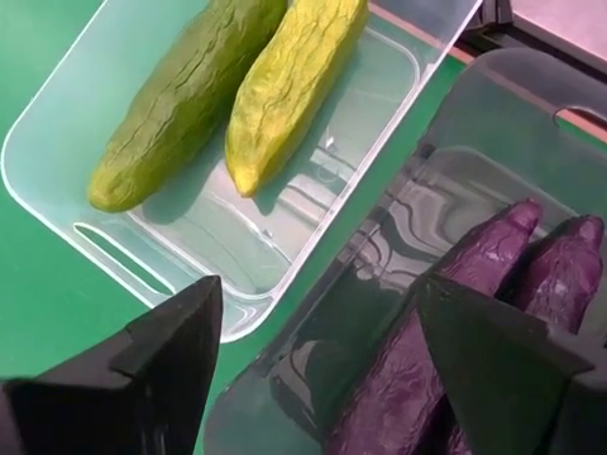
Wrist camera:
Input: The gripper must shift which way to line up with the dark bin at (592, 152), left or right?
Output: right
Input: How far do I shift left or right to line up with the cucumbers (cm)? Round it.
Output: left by 5 cm
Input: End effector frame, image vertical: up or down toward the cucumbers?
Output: up
